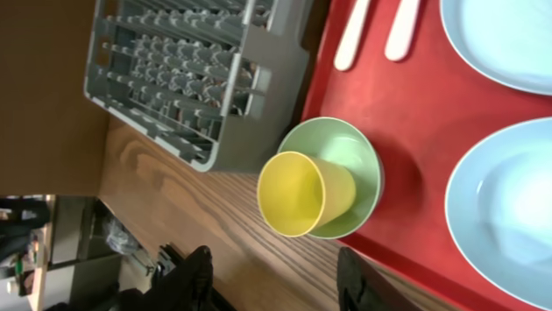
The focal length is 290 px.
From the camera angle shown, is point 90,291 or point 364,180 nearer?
point 364,180

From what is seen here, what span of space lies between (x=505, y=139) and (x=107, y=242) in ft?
8.12

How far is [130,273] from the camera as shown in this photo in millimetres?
2102

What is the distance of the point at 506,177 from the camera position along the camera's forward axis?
21.8 centimetres

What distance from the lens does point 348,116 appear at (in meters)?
0.31

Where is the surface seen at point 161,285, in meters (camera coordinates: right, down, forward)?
(-0.027, 0.030, 0.066)

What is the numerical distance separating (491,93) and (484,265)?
0.442ft

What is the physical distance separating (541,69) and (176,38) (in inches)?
20.29

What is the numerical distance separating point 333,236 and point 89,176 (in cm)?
76.6

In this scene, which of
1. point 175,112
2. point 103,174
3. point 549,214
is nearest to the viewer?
point 549,214

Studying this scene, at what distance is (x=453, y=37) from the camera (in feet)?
0.78

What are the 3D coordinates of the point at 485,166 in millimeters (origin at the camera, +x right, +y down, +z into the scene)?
(159, 9, 215)

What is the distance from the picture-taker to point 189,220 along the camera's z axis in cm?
50.6

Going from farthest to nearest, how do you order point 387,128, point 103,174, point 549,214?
point 103,174 > point 387,128 > point 549,214

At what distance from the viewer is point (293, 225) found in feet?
0.86

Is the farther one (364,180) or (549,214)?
(364,180)

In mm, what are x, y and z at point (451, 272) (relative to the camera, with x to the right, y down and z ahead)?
(151, 101, 243)

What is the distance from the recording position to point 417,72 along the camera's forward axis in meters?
0.27

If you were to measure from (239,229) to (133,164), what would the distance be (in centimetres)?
37.9

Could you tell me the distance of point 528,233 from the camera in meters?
0.21

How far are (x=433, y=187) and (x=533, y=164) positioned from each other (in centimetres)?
7.1

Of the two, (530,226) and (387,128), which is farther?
(387,128)

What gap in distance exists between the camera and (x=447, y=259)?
24.6cm
